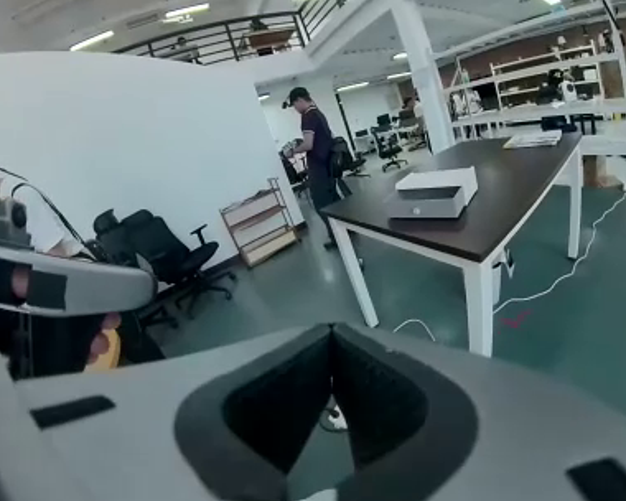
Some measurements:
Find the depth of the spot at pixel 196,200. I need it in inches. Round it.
109 inches
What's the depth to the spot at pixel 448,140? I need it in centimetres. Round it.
273 centimetres
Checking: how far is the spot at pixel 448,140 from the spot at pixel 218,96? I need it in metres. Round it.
3.00 metres
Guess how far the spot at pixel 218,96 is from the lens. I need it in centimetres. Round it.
257 centimetres
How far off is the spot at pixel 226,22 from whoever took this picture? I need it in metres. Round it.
3.40 metres
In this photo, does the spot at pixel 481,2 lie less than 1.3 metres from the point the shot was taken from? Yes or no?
no
